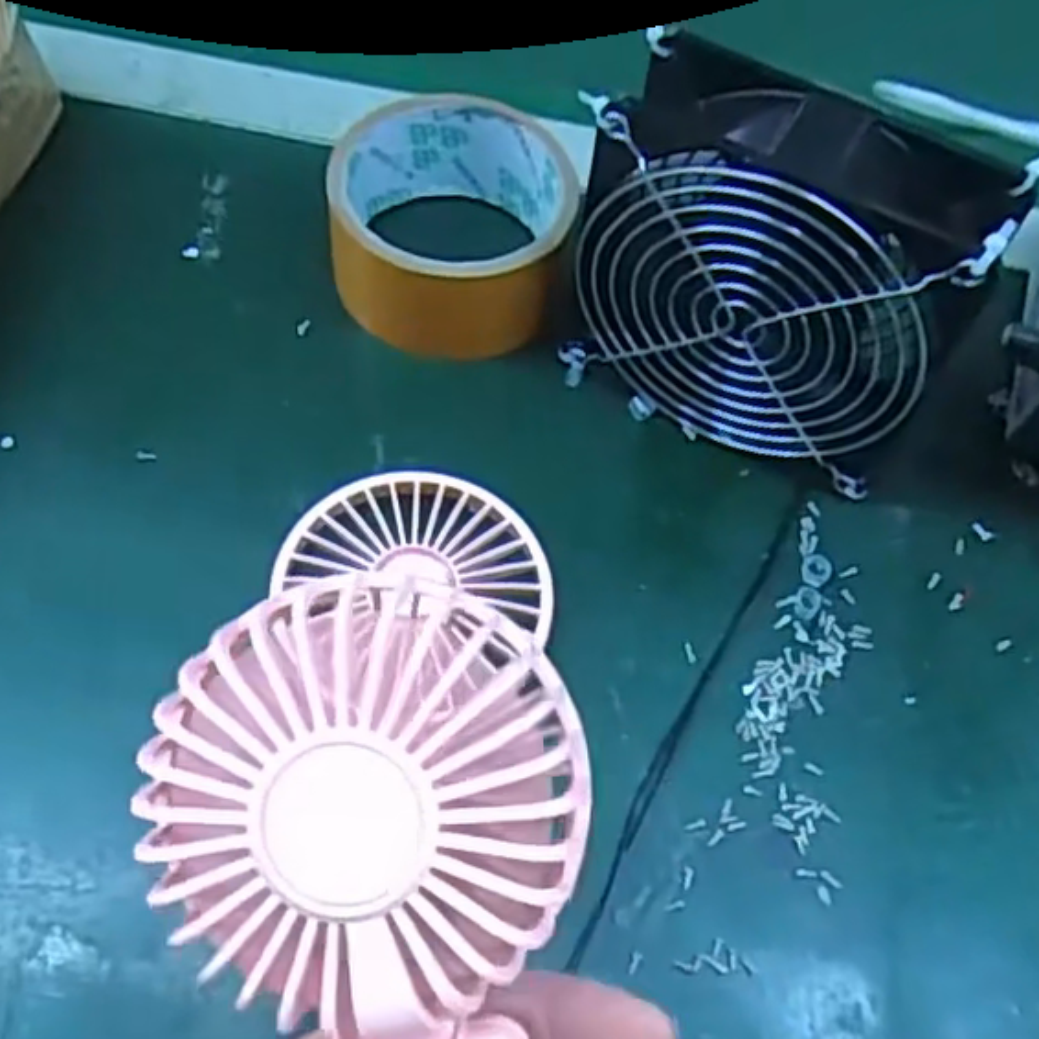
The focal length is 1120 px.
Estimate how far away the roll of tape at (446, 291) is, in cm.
41.1
